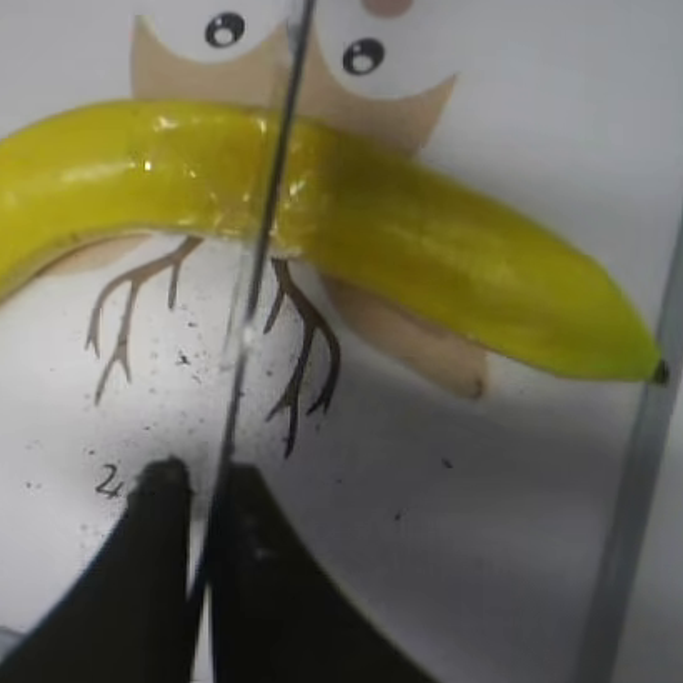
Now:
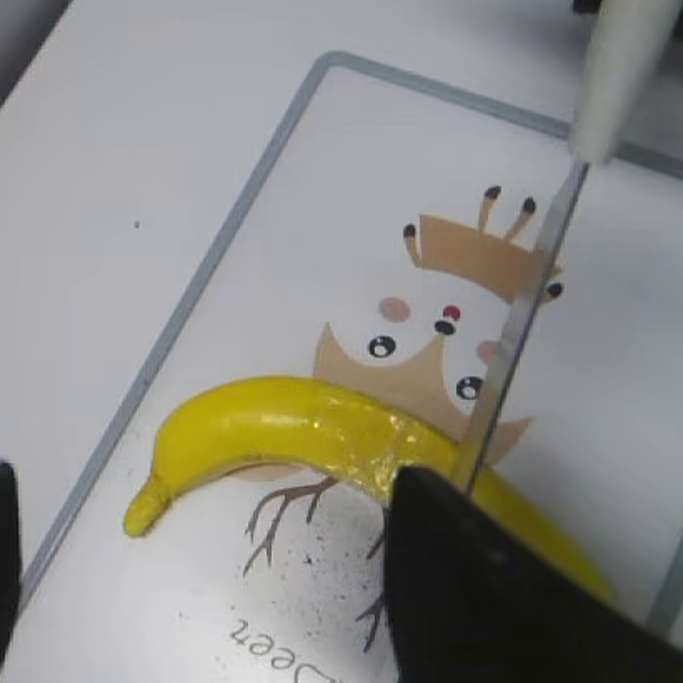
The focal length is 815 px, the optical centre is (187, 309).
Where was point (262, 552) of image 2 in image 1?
[115, 366]
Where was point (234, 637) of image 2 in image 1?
[102, 490]
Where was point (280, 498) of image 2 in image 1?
[125, 286]
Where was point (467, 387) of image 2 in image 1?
[357, 56]
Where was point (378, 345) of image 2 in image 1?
[220, 29]
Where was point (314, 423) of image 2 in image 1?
[144, 165]
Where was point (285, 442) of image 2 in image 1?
[108, 202]
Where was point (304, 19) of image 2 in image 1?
out of view
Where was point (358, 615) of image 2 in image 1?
[268, 412]
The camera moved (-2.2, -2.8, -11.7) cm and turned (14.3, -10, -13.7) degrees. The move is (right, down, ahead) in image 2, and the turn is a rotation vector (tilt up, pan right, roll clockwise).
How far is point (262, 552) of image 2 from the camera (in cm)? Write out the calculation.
Same point in image 1: (115, 366)
Lens distortion: small
With the camera's turn undone = (115, 366) rotated by (-14.3, 10, 13.7) degrees = (220, 574)
Shift in x = 220 − 262 = -42 px
Pixels from centre = 220 − 187 = 33 px
Depth = (focal length × move right − pixels from centre × move ahead) ÷ shift = (815 × (-2.2) − 33 × (-11.7)) ÷ (-42) = (-1793 − (-386.1)) ÷ (-42) = -1406.9 ÷ (-42) = 33.5 cm
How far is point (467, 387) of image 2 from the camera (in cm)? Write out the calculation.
Same point in image 1: (357, 56)
Lens distortion: small
With the camera's turn undone = (357, 56) rotated by (-14.3, 10, 13.7) degrees = (535, 322)
Shift in x = 535 − 467 = 68 px
Pixels from centre = 535 − 187 = 348 px
Depth = (focal length × move right − pixels from centre × move ahead) ÷ shift = (815 × (-2.2) − 348 × (-11.7)) ÷ 68 = (-1793 − (-4071.6)) ÷ 68 = 2278.6 ÷ 68 = 33.5 cm
